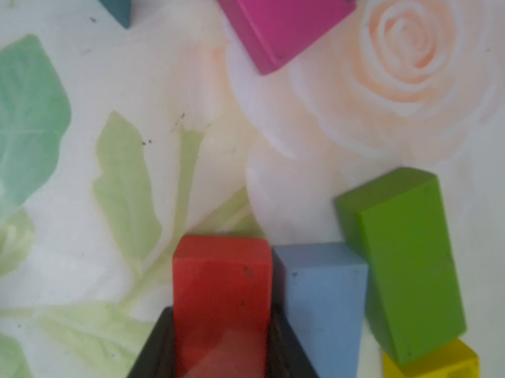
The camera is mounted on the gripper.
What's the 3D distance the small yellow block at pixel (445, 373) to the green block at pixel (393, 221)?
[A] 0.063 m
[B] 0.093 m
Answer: A
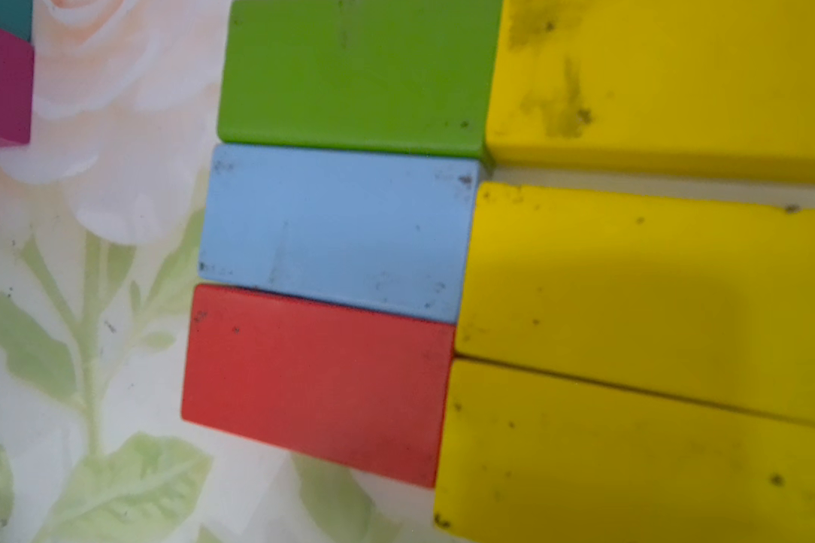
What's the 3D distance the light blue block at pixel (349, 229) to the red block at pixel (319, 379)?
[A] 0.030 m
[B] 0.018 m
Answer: A
